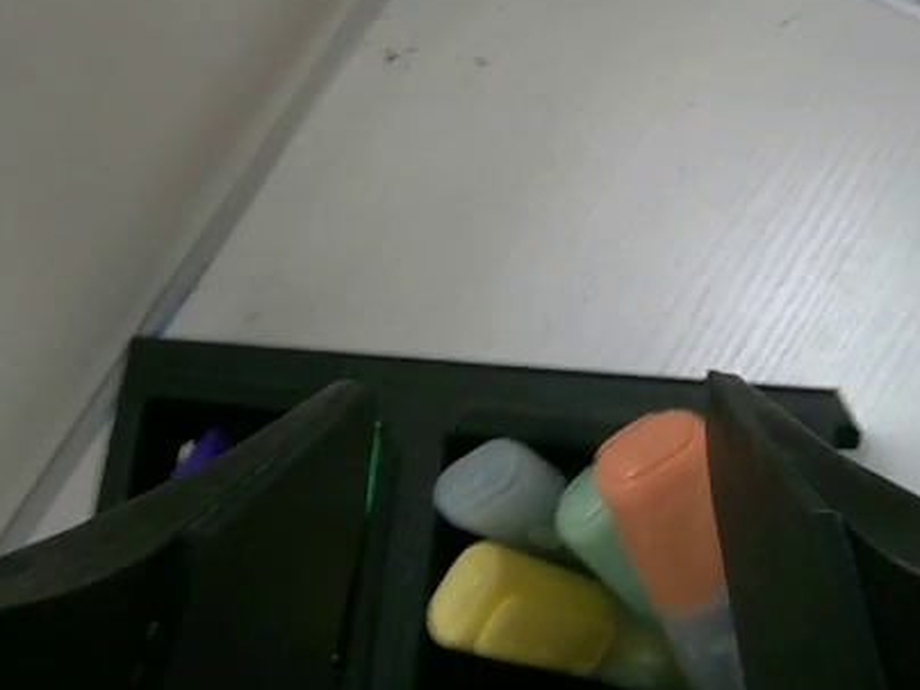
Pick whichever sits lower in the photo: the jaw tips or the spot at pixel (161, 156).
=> the jaw tips
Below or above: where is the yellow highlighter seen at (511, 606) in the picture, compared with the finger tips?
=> below
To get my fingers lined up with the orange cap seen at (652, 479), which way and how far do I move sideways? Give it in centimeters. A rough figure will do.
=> right by 2
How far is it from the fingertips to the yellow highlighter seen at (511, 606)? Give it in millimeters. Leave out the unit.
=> 68
